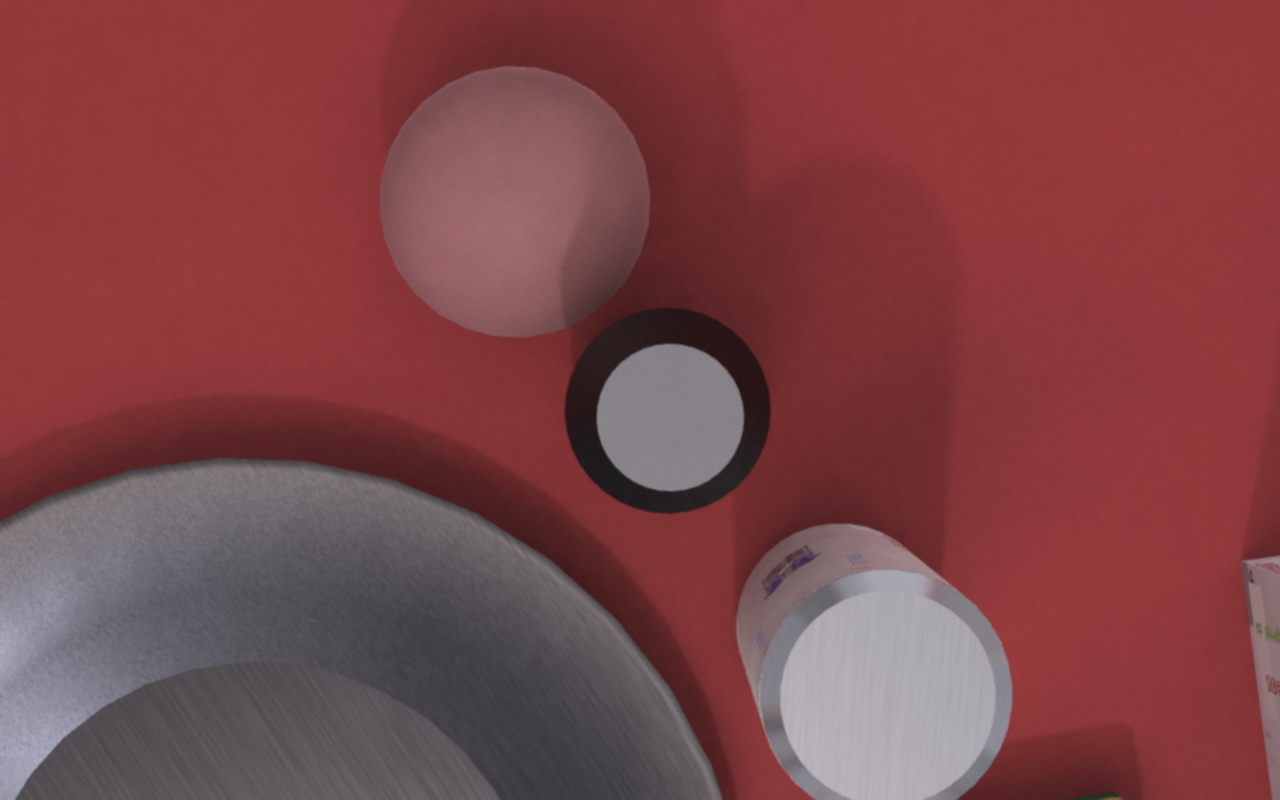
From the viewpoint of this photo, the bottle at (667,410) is 20.3 in away.
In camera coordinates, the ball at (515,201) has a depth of 23.2 in.
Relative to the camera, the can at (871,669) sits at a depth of 20.7 in.
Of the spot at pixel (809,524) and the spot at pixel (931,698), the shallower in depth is the spot at pixel (931,698).
